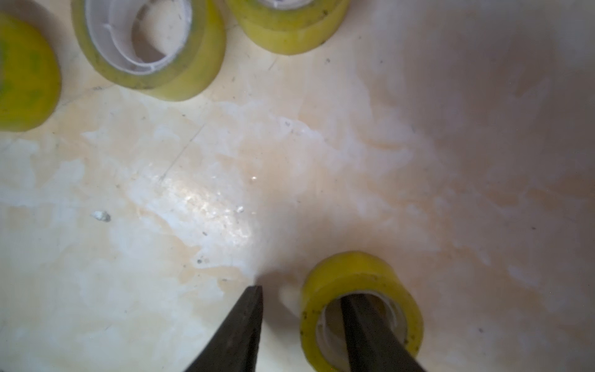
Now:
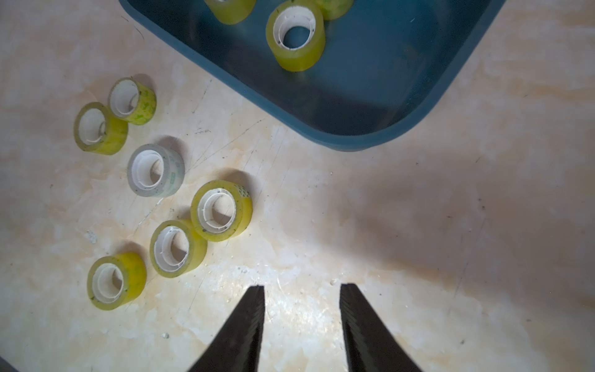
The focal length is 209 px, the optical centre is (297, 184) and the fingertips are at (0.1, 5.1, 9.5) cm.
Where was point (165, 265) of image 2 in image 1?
[116, 56]
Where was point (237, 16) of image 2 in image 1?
out of view
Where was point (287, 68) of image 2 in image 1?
out of view
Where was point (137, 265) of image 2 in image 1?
[37, 52]
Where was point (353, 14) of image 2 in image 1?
out of view
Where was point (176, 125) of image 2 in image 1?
out of view
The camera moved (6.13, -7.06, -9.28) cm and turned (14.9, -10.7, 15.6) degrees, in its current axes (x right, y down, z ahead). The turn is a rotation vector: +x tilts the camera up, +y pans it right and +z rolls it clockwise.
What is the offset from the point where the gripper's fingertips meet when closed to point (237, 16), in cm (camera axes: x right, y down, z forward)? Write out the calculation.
Same point in image 1: out of view, so can't triangulate
Estimated depth ≈ 19.9 cm
Right of the camera ≈ -5.7 cm
Down from the camera ≈ -14.9 cm
From the fingertips = (right, down, depth) − fingertips = (-5.7, -14.9, 19.9) − (0.1, 5.1, 9.5) = (-5.8, -20.0, 10.4) cm
Is that point where the fingertips would close? no
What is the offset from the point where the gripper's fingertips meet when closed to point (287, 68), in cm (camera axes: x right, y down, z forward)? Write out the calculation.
Same point in image 1: out of view, so can't triangulate
Estimated depth ≈ 18.6 cm
Right of the camera ≈ -0.9 cm
Down from the camera ≈ -9.7 cm
From the fingertips = (right, down, depth) − fingertips = (-0.9, -9.7, 18.6) − (0.1, 5.1, 9.5) = (-1.0, -14.8, 9.1) cm
Is that point where the fingertips would close? no
